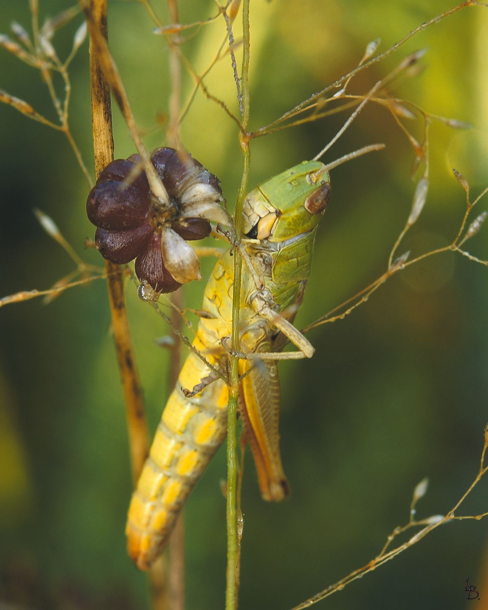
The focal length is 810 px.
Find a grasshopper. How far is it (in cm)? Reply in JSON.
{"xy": [261, 350], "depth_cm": 4.4}
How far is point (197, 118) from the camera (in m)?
0.055
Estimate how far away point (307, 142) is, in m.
0.058
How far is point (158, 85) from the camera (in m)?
0.056
